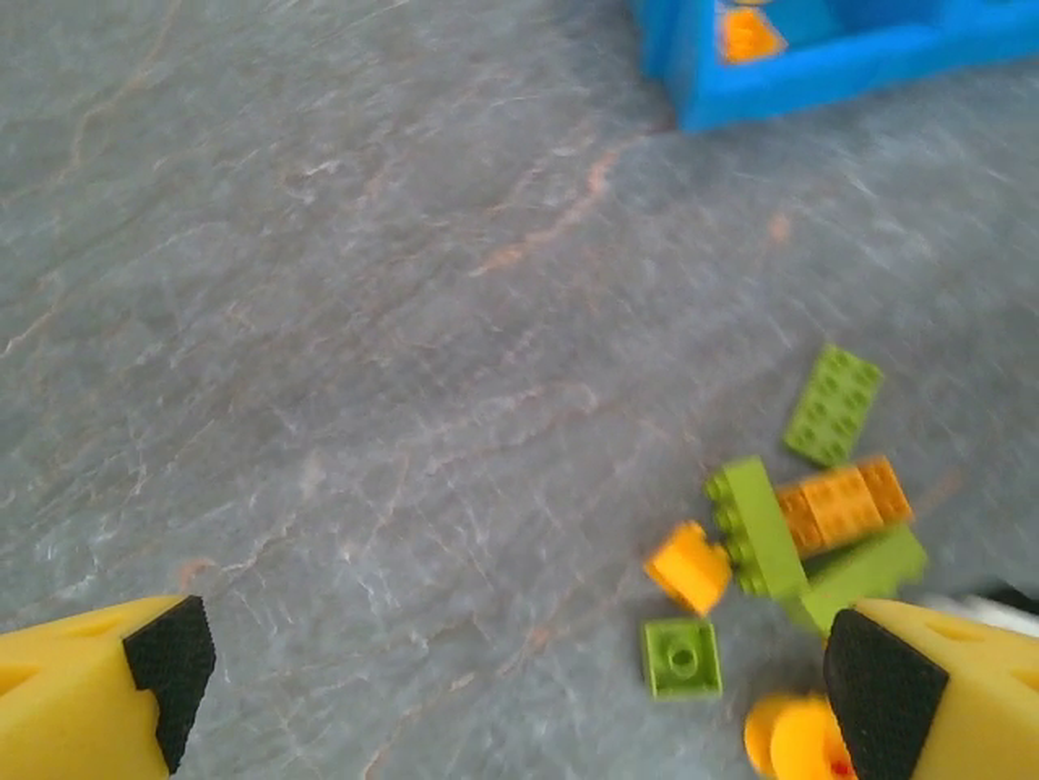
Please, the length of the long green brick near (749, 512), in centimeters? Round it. 6 cm
